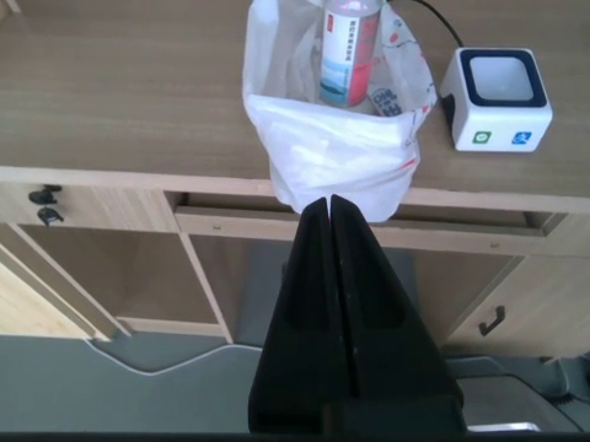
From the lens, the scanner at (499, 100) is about 0.459 meters away.
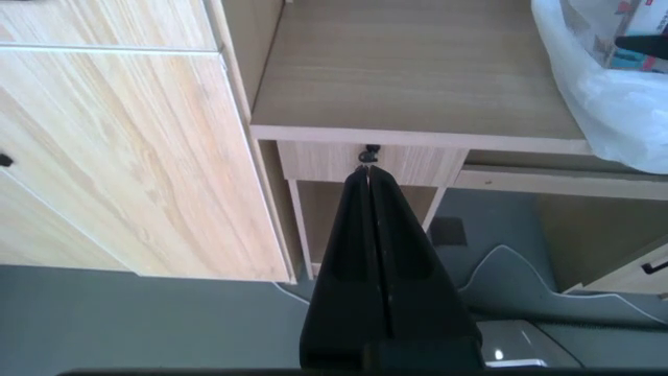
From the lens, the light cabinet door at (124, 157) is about 0.554 meters away.
